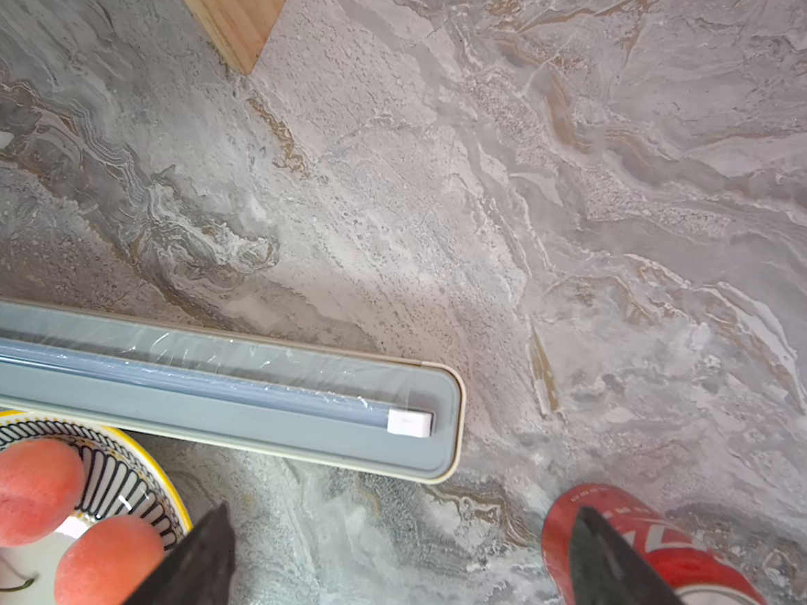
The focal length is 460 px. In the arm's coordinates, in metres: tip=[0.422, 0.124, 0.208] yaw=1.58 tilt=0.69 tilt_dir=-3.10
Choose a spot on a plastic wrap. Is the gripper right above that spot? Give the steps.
Plastic wrap: pixel (368, 412)
Where the gripper would land: (404, 448)
Gap right in the picture ~ -0.018 m
Gap up in the picture ~ 0.015 m
Picture right, in the arm's axes = (cos(yaw), sin(yaw)) = (cos(1.58), sin(1.58)) = (-0.009, 1.000)
Picture up, in the arm's axes = (-sin(yaw), cos(yaw)) = (-1.000, -0.009)
Move = gap right * picture right + gap up * picture up = -0.018 * (-0.009, 1.000) + 0.015 * (-1.000, -0.009) = (-0.015, -0.018) m
New position = tip + move = (0.422, 0.124) + (-0.015, -0.018) = (0.407, 0.106) m
Distance to move = sqrt((-0.015)**2 + (-0.018)**2) = 0.023 m
Lined up (within 0.02 m)? 0.023 >= 0.02, so no
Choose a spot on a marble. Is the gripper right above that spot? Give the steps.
Marble: pixel (589, 165)
Where the gripper would land: (404, 448)
Gap right in the picture ~ 0.120 m
Gap up in the picture ~ 0.161 m
Picture right, in the arm's axes = (cos(yaw), sin(yaw)) = (cos(1.58), sin(1.58)) = (-0.009, 1.000)
Picture up, in the arm's axes = (-sin(yaw), cos(yaw)) = (-1.000, -0.009)
Move = gap right * picture right + gap up * picture up = 0.120 * (-0.009, 1.000) + 0.161 * (-1.000, -0.009) = (-0.162, 0.119) m
New position = tip + move = (0.422, 0.124) + (-0.162, 0.119) = (0.260, 0.243) m
Distance to move = sqrt((-0.162)**2 + 0.119**2) = 0.201 m
Lined up (within 0.02 m)? 0.201 >= 0.02, so no
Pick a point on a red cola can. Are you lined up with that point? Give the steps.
Red cola can: pixel (713, 588)
Where the gripper would land: (404, 448)
Gap right in the picture ~ 0.109 m
Gap up in the picture ~ -0.036 m
Picture right, in the arm's axes = (cos(yaw), sin(yaw)) = (cos(1.58), sin(1.58)) = (-0.009, 1.000)
Picture up, in the arm's axes = (-sin(yaw), cos(yaw)) = (-1.000, -0.009)
Move = gap right * picture right + gap up * picture up = 0.109 * (-0.009, 1.000) + (-0.036) * (-1.000, -0.009) = (0.035, 0.109) m
New position = tip + move = (0.422, 0.124) + (0.035, 0.109) = (0.457, 0.233) m
Distance to move = sqrt(0.035**2 + 0.109**2) = 0.114 m
Lined up (within 0.02 m)? 0.114 >= 0.02, so no
